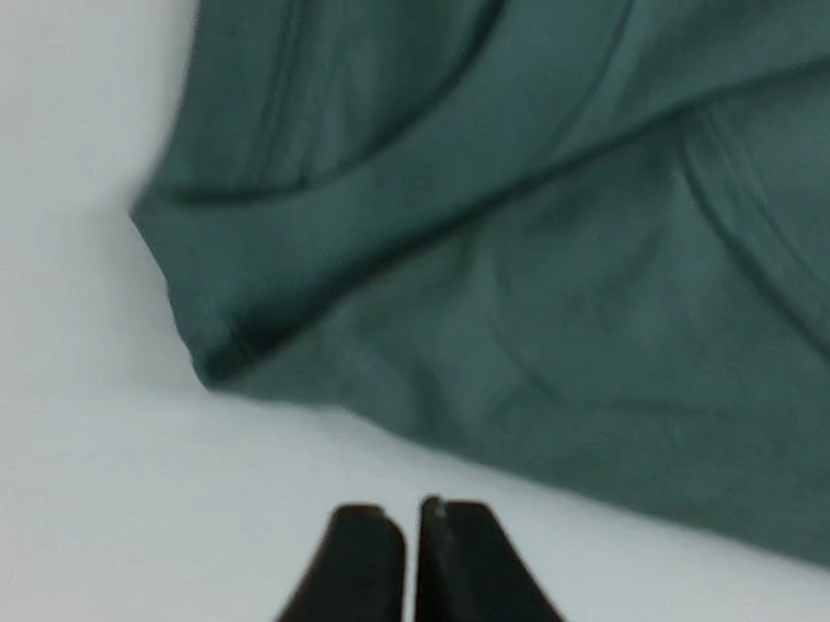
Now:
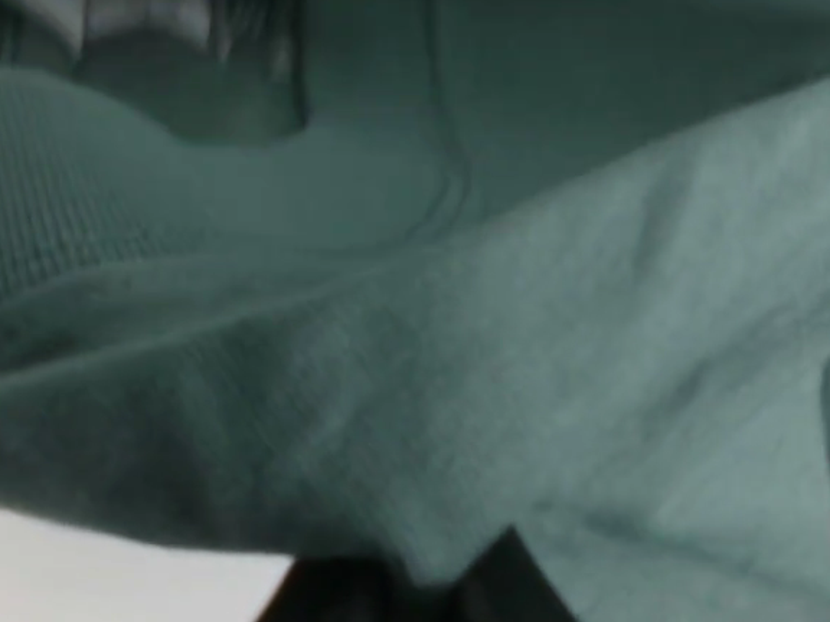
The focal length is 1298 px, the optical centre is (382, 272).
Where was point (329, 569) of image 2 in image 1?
on the gripper
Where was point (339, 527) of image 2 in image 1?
on the gripper
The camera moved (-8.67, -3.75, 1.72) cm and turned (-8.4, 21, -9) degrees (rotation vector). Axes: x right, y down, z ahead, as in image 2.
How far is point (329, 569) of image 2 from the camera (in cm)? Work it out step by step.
In image 1: it moves with the camera, so can't triangulate
Depth ≈ 10.0 cm
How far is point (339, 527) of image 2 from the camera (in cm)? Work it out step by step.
In image 1: it moves with the camera, so can't triangulate
Depth ≈ 10.5 cm
